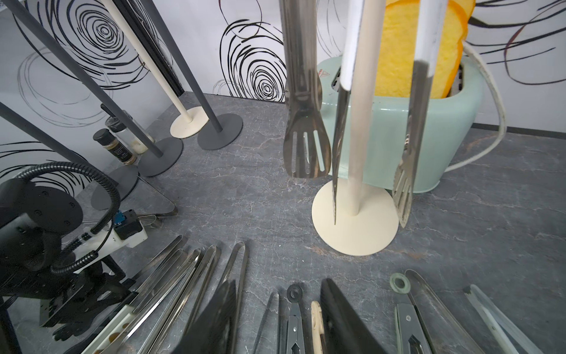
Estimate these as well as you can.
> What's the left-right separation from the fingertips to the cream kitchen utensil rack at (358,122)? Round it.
3 inches to the right
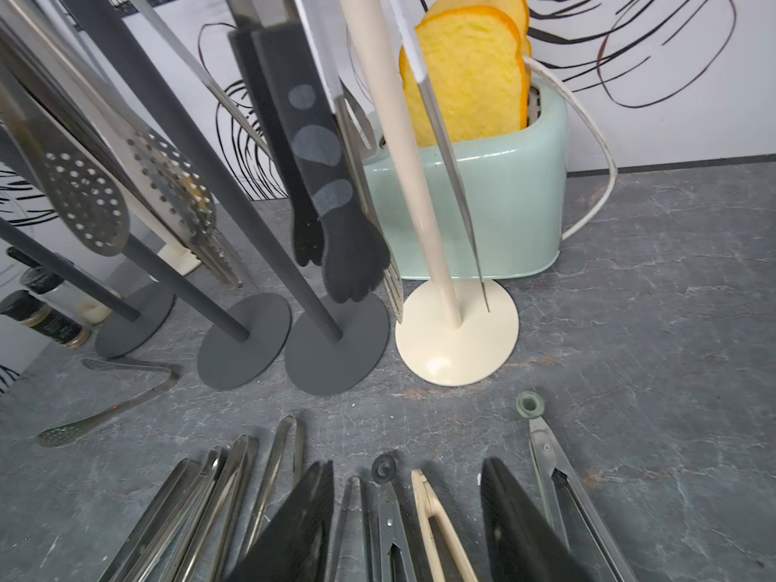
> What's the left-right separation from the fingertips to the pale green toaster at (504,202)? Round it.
3 inches to the right
